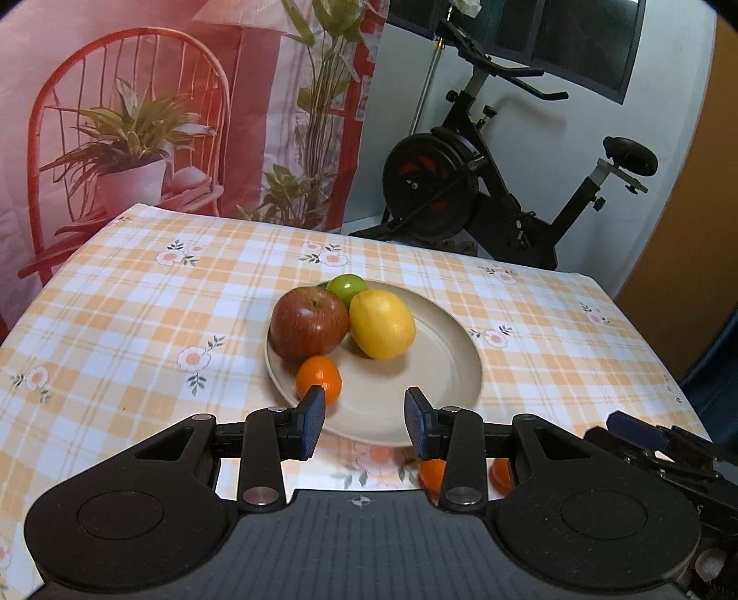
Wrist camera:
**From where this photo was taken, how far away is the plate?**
13.0 inches

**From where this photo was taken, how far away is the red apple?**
10.4 inches

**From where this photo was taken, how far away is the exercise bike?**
51.7 inches

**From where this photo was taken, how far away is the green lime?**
12.8 inches

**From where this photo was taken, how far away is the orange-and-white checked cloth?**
12.9 inches

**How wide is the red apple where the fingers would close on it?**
2.5 inches

